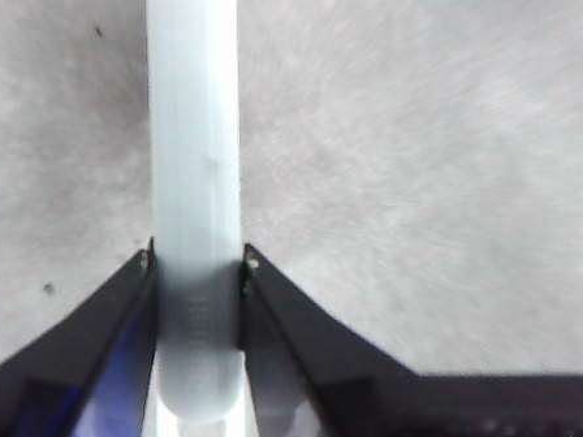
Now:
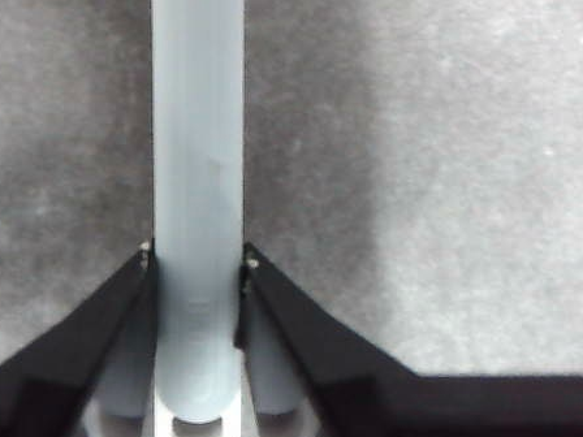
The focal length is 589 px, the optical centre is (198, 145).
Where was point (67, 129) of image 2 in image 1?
[134, 119]
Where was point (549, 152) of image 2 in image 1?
[375, 55]
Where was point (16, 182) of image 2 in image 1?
[118, 151]
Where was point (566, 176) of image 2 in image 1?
[388, 64]
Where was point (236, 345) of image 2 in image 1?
moved
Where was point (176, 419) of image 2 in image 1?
moved
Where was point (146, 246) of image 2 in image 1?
on the gripper
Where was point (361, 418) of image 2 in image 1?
on the gripper
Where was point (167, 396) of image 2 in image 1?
moved
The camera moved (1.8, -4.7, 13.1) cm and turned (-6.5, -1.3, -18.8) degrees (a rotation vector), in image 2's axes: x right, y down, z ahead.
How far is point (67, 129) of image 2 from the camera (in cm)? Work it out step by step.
Same point in image 1: (134, 119)
Lens distortion: small
Without the rotation = (134, 119) rotated by (6.5, 1.3, 18.8) degrees = (169, 35)
Shift in x = 169 - 67 = 102 px
Pixels from centre = 169 - 198 = -29 px
Depth = (focal length * move right - pixels from centre * move ahead) / shift = (589 * 1.8 - (-29) * 13.1) / 102 = (1060.2 - (-379.9)) / 102 = 1440.1 / 102 = 14.1 cm
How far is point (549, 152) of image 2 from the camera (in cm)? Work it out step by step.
Same point in image 1: (375, 55)
Lens distortion: small
Without the rotation = (375, 55) rotated by (6.5, 1.3, 18.8) degrees = (424, 52)
Shift in x = 424 - 549 = -125 px
Pixels from centre = 424 - 198 = 226 px
Depth = (focal length * move right - pixels from centre * move ahead) / shift = (589 * 1.8 - 226 * 13.1) / (-125) = (1060.2 - 2960.6) / (-125) = -1900.4 / (-125) = 15.2 cm
